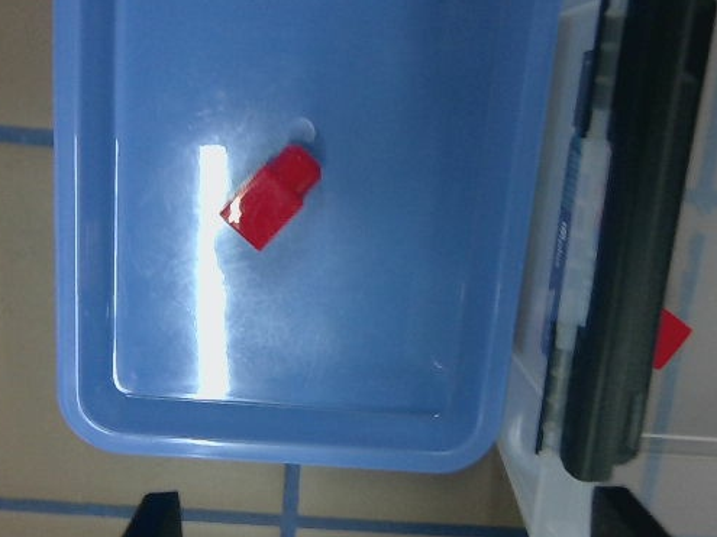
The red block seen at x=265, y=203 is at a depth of 0.350 metres.
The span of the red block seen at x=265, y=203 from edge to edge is 0.029 metres.
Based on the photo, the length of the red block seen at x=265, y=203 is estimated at 0.054 metres.
